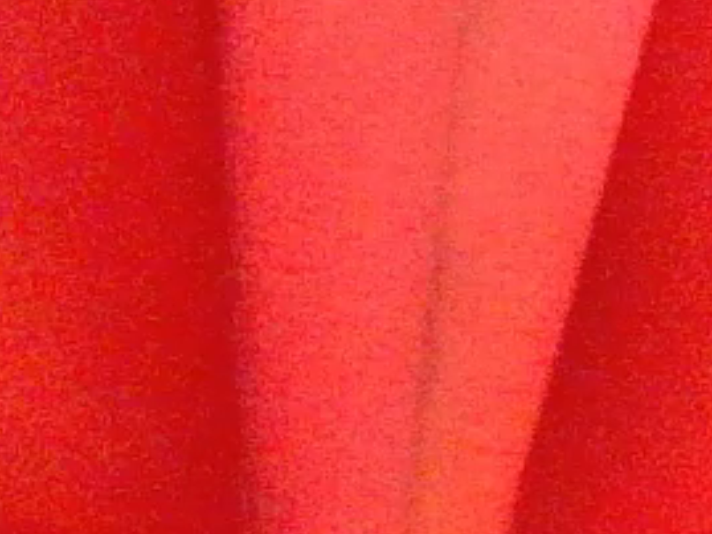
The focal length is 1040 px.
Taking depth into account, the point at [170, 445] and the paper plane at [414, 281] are 27mm apart.
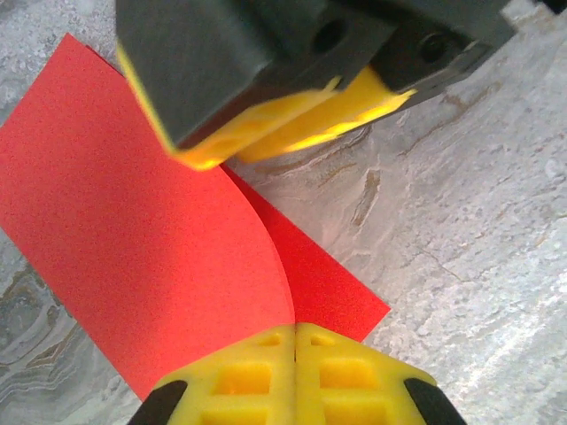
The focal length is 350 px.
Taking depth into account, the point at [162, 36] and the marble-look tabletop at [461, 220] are 122mm apart.
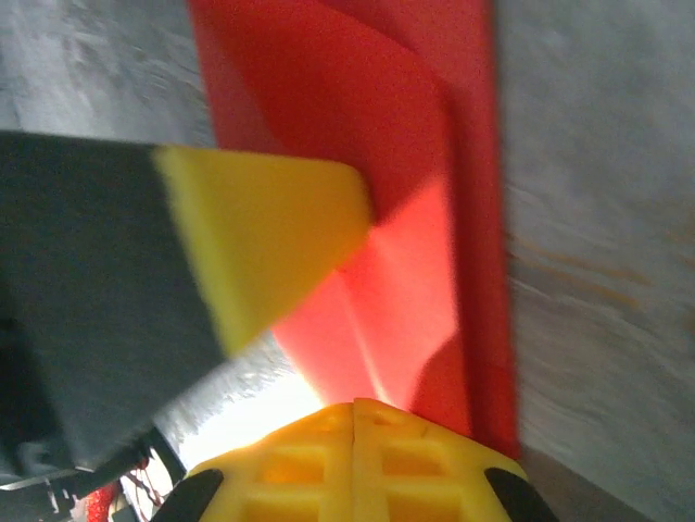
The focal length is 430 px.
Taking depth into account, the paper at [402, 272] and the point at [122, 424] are 57mm apart.
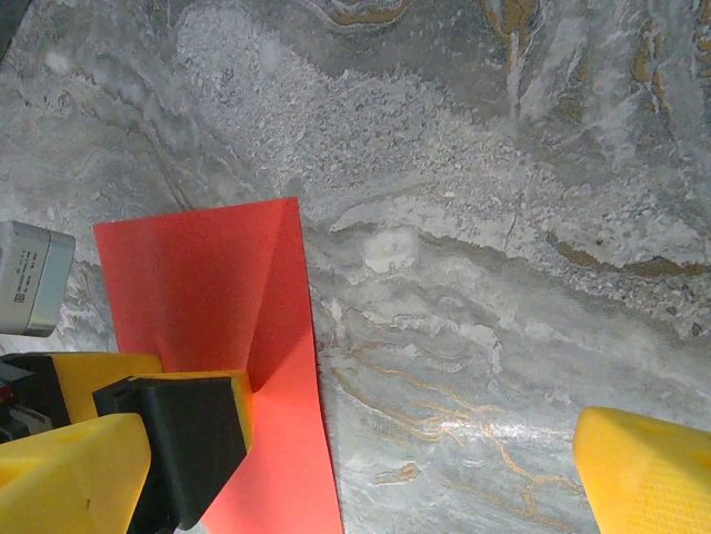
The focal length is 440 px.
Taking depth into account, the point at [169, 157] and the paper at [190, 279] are 66mm apart.
